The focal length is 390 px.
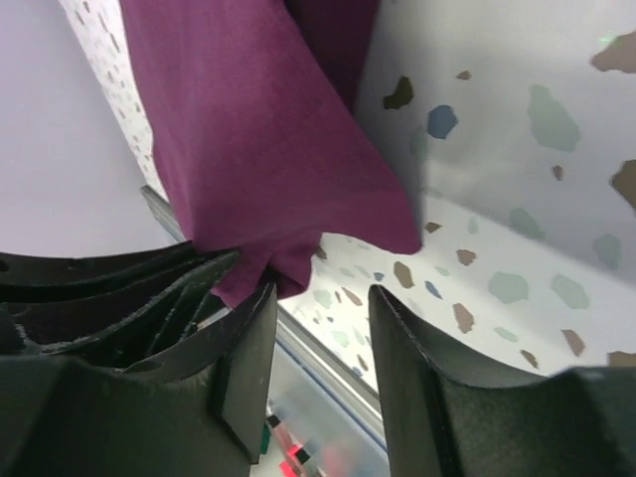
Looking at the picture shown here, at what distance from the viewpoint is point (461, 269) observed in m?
0.186

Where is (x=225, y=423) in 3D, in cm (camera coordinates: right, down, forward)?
(-1.8, 3.2, 7.0)

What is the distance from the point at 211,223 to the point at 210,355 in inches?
4.81

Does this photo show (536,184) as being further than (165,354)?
Yes

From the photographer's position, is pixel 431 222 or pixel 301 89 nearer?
pixel 301 89

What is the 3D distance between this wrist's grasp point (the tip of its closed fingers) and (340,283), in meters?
0.148

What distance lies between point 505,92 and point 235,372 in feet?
0.385

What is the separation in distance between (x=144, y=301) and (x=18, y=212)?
2.038 feet

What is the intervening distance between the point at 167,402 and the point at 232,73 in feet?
0.431

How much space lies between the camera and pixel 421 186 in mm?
177

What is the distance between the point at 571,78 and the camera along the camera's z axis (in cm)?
10.9

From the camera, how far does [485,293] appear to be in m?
0.182

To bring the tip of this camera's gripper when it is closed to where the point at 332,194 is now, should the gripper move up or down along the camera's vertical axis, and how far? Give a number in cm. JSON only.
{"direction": "up", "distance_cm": 4.1}

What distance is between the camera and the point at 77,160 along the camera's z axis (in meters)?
0.654

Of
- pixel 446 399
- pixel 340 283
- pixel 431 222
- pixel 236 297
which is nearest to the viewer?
pixel 446 399

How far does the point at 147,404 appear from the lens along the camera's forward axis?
47mm

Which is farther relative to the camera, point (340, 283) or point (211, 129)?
point (340, 283)

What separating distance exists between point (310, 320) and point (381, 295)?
0.922 ft

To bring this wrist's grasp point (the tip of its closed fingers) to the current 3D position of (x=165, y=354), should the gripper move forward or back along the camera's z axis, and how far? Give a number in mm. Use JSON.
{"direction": "back", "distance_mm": 67}

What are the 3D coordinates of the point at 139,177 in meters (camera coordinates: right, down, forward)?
(-0.354, -0.128, 0.738)

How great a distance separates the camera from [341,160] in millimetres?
158

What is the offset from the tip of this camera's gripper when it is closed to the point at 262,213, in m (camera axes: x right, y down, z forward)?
(-0.029, -0.033, 0.041)

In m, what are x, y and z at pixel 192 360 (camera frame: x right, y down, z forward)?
(-0.026, 0.023, 0.077)

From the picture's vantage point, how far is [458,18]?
0.410 ft

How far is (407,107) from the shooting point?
0.160 meters

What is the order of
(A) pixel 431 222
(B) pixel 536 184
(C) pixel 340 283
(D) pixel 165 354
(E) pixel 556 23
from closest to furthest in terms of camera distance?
1. (D) pixel 165 354
2. (E) pixel 556 23
3. (B) pixel 536 184
4. (A) pixel 431 222
5. (C) pixel 340 283

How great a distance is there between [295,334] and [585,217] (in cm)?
37.5
